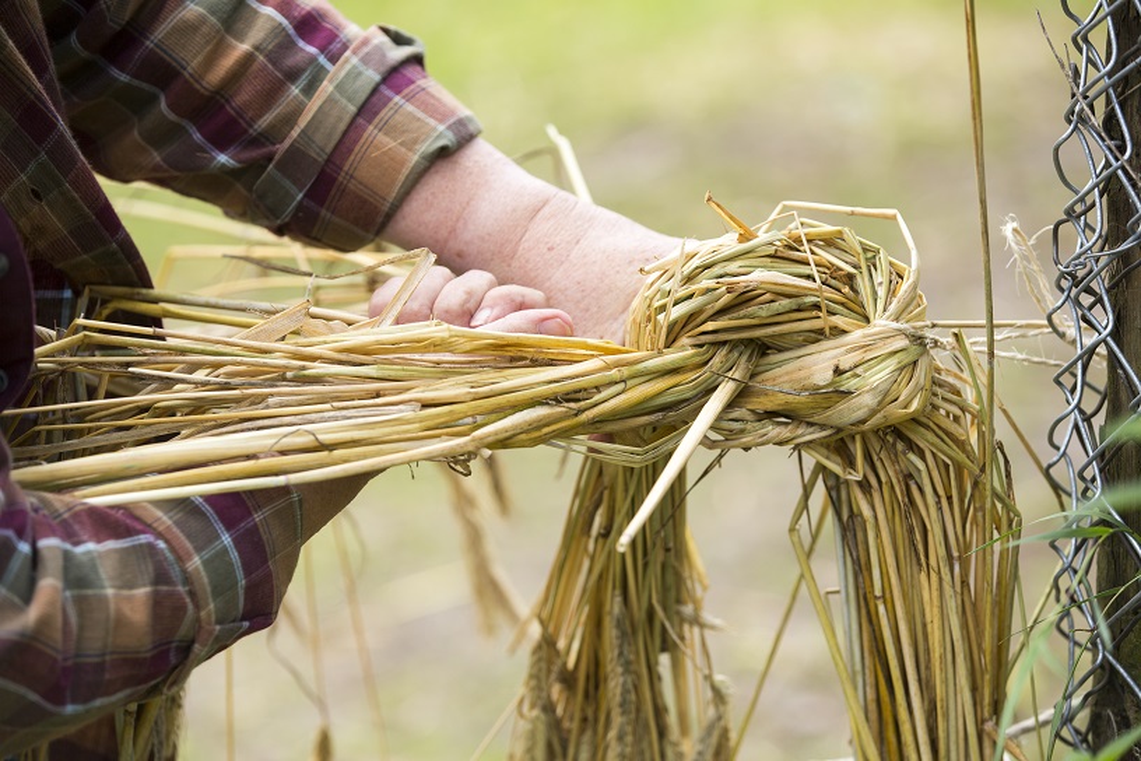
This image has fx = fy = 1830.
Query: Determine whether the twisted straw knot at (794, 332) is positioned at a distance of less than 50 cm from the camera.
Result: No
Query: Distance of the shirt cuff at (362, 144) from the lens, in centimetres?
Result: Estimated at 109.6 cm.
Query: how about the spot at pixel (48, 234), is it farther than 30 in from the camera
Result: Yes
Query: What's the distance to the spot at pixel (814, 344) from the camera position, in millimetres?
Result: The spot at pixel (814, 344) sits about 930 mm away.
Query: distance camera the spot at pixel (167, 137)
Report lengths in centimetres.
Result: 110.9 cm from the camera.
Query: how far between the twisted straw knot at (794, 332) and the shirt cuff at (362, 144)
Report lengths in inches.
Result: Roughly 12.2 in in a straight line.
